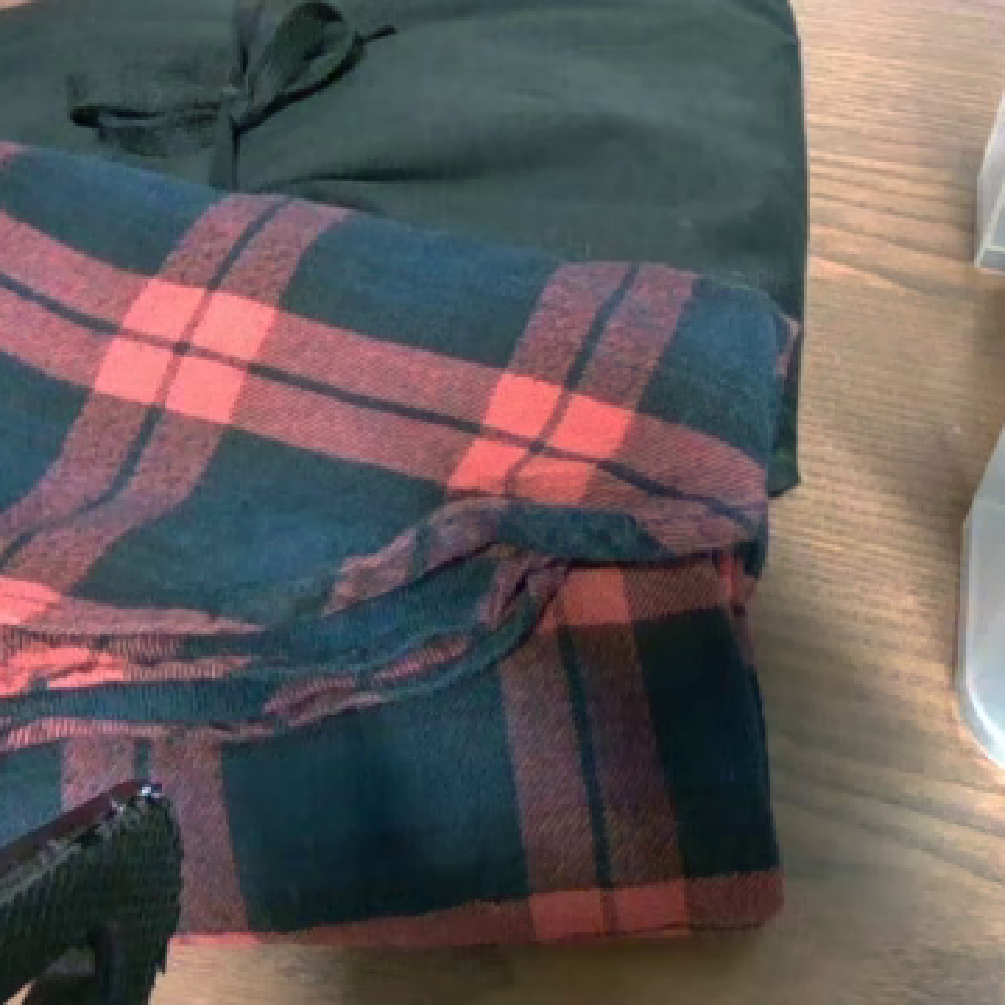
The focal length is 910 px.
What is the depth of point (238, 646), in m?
0.17
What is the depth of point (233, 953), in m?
0.18
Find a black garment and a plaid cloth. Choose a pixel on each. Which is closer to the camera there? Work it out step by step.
Black garment: pixel (576, 127), depth: about 24.6 cm
Plaid cloth: pixel (191, 470), depth: about 18.7 cm
Compare the depths: 18.7 < 24.6
Closer to the camera: plaid cloth
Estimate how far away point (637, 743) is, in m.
0.17
